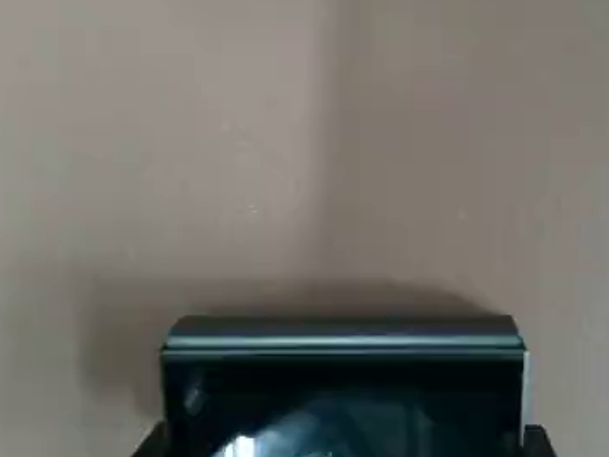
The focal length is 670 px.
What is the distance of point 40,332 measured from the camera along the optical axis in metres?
0.156

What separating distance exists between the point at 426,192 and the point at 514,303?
0.103 ft

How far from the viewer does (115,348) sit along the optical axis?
0.155 meters

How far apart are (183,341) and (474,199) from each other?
6.6cm

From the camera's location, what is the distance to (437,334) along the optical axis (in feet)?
0.419

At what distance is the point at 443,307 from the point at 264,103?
5.8cm

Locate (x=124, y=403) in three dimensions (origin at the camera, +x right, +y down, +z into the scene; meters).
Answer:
(-0.041, 0.040, 0.157)

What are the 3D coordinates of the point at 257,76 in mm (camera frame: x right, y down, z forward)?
(-9, -31, 140)

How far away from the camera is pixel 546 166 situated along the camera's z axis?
13.5 cm

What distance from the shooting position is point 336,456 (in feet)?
0.425

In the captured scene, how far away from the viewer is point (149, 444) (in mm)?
136

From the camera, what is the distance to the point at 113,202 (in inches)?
5.85

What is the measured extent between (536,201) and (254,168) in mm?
60

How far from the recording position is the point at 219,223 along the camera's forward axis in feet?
0.480

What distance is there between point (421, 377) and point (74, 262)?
8.0cm

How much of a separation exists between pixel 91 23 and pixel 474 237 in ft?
0.299

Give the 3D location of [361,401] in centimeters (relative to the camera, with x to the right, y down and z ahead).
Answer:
(1.1, 3.3, 12.8)

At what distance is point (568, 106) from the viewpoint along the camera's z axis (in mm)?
133
